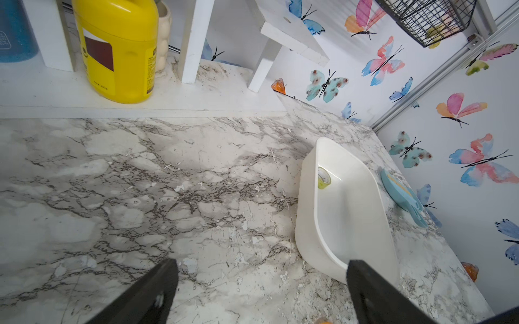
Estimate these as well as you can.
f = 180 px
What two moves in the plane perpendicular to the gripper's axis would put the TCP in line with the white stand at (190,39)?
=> 10.7 cm to the left; 12.2 cm up.
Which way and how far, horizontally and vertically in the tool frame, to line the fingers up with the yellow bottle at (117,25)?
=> 13.8 cm to the left; 12.2 cm up.
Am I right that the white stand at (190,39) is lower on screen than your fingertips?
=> No.
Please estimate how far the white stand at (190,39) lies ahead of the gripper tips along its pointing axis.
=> 25.9 cm.
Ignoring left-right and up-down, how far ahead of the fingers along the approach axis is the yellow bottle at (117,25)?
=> 15.0 cm.
